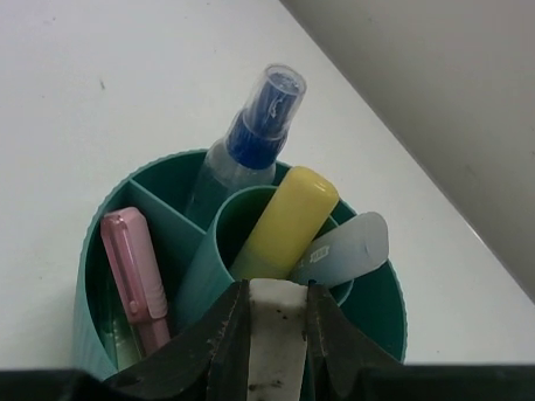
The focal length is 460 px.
Which half of the photo, left or right, would you crop off to get rid of the teal-green cup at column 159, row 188?
Answer:
Left
Is 'go right' good advice for getting the gripper to the teal-green cup, judging by the camera view?
Answer:
No
To push the pink marker at column 125, row 235 off the nearer of the photo's left and right edges, which side of it do I poke, left or right?
Answer:
Right
Would the pink marker at column 125, row 235 get closer to the centre if the camera's view shifted left?
Answer:
Yes
